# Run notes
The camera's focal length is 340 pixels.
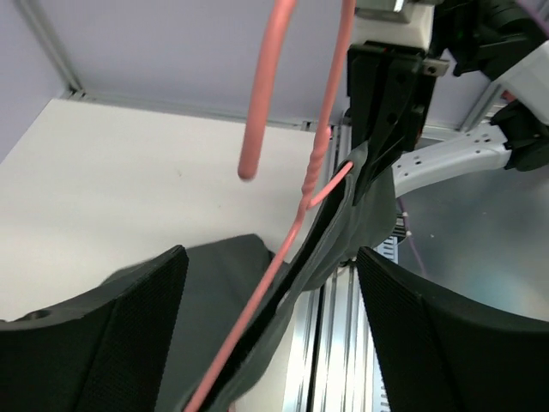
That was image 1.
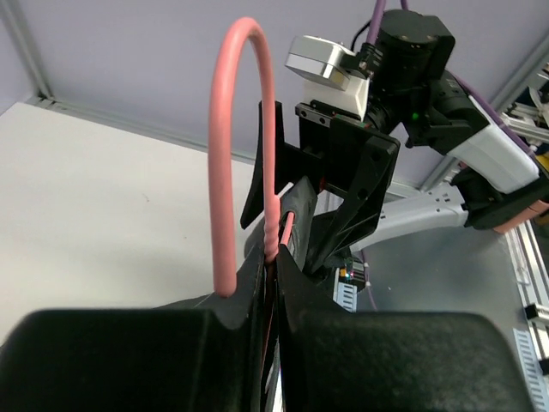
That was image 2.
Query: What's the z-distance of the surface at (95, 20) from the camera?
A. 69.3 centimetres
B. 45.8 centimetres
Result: A. 69.3 centimetres
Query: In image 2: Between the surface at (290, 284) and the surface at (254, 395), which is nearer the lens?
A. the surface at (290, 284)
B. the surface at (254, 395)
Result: B. the surface at (254, 395)
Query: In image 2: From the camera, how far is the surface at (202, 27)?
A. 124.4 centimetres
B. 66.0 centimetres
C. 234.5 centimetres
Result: B. 66.0 centimetres
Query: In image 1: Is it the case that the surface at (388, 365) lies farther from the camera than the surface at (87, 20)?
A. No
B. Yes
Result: A. No
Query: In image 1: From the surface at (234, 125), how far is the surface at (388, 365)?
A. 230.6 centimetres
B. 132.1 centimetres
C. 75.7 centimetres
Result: C. 75.7 centimetres
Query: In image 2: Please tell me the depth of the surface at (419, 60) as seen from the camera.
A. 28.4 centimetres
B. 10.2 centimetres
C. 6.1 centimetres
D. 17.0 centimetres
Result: A. 28.4 centimetres
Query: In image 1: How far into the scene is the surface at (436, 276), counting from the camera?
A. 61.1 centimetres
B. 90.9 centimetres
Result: A. 61.1 centimetres
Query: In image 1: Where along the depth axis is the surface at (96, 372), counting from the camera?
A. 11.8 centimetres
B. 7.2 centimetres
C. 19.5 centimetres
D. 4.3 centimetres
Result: B. 7.2 centimetres
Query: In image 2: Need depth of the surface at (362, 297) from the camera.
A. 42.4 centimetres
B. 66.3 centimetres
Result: B. 66.3 centimetres
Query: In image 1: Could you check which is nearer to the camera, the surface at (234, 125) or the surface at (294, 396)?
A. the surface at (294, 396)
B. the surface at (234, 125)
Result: A. the surface at (294, 396)
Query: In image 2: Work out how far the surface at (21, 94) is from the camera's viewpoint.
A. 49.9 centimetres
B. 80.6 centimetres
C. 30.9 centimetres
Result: B. 80.6 centimetres
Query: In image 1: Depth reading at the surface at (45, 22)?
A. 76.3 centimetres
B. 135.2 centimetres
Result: A. 76.3 centimetres
